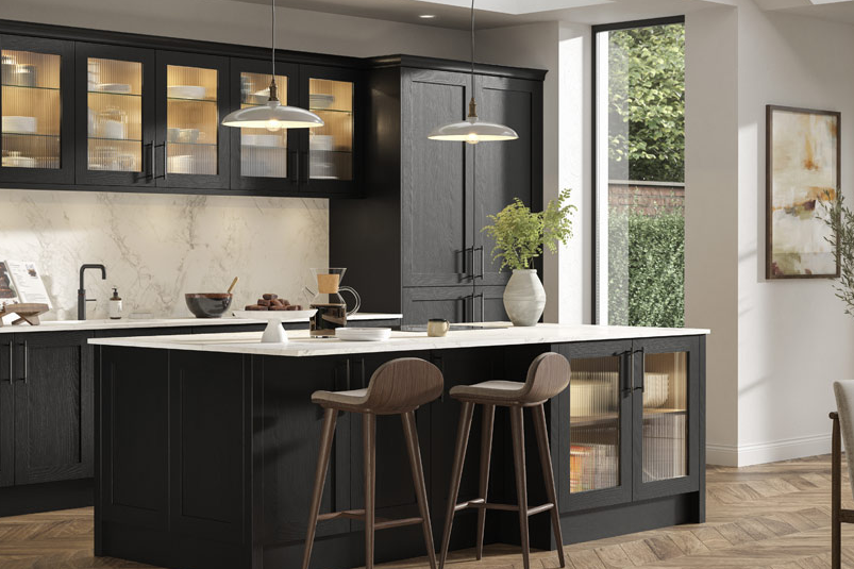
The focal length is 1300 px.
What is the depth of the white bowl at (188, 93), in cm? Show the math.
Edges: (171, 91), (205, 93)
True size ≈ 18.9 cm
Size in the image = √((205 − 171)² + (93 − 91)²) = 34 px
Distance = focal length × true size / size in the image = 1300 × 18.9 / 34 = 722.6 cm
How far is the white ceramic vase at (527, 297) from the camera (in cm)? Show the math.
Edges: (525, 268), (525, 327)
True size ≈ 27.0 cm
Size in the image = 327 − 268 = 59 px
Distance = focal length × true size / size in the image = 1300 × 27.0 / 59 = 594.9 cm
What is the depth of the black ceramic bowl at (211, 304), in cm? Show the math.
Edges: (185, 301), (231, 301)
True size ≈ 25.7 cm
Size in the image = 231 − 185 = 46 px
Distance = focal length × true size / size in the image = 1300 × 25.7 / 46 = 726.3 cm
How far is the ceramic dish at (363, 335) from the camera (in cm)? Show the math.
Edges: (335, 334), (391, 334)
True size ≈ 22.0 cm
Size in the image = 391 − 335 = 56 px
Distance = focal length × true size / size in the image = 1300 × 22.0 / 56 = 510.7 cm
